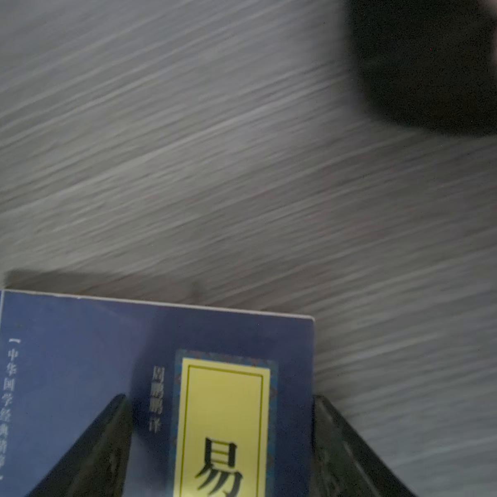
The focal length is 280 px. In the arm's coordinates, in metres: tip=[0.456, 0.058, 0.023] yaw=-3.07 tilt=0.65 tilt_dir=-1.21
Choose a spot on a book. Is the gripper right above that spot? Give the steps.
Book: at (162, 397)
Where the gripper would land: (216, 410)
Error right in the picture ≈ -0.017 m
Error up in the picture ≈ 0.005 m
Picture right, in the arm's axes = (cos(yaw), sin(yaw)) = (cos(-3.07), sin(-3.07)) = (-0.997, -0.072)
Picture up, in the arm's axes = (-sin(yaw), cos(yaw)) = (0.072, -0.997)
Move = error right · picture right + error up · picture up = -0.017 · (-0.997, -0.072) + 0.005 · (0.072, -0.997) = (0.017, -0.004) m
New position = tip + move = (0.456, 0.058) + (0.017, -0.004) = (0.473, 0.054) m
Distance to move = √(0.017² + (-0.004)²) = 0.017 m
Lined up (within 0.02 m)? 0.017 < 0.02, so yes
